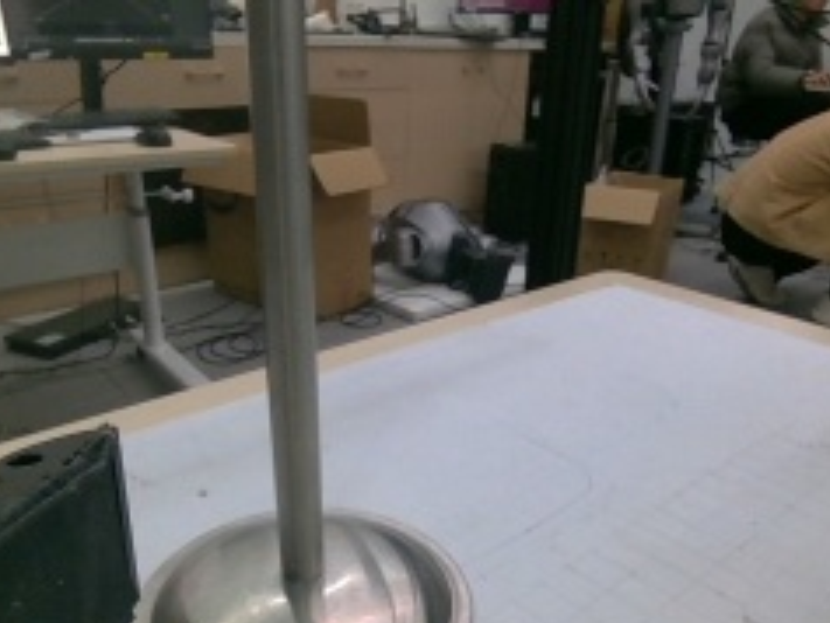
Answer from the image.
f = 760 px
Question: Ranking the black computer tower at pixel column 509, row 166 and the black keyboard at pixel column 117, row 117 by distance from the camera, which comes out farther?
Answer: That would be the black computer tower.

